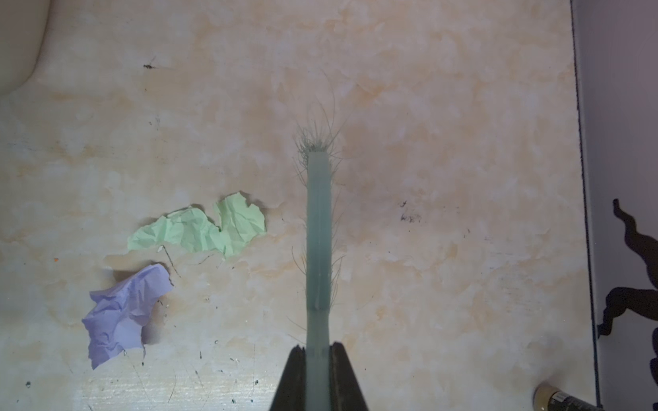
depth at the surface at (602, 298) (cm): 41.5
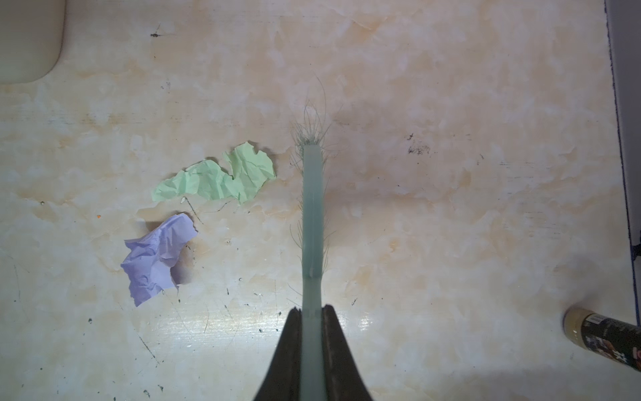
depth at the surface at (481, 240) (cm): 25.8
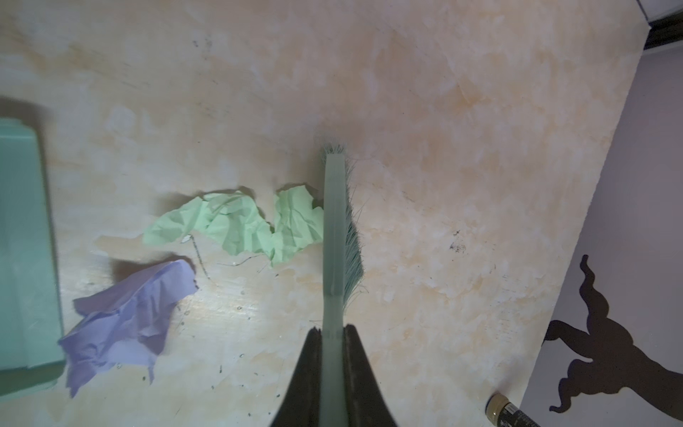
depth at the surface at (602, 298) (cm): 39.2
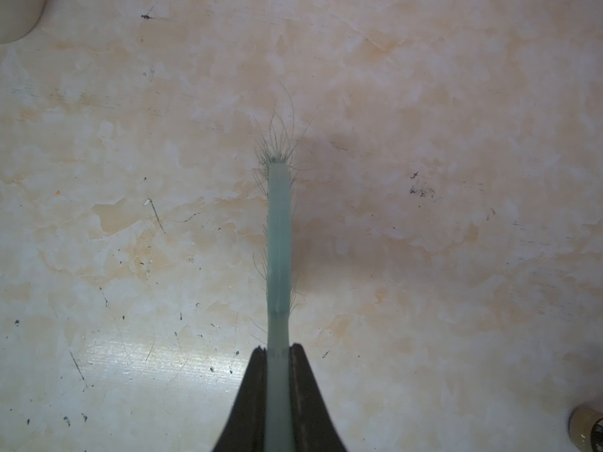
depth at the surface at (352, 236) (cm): 25.4
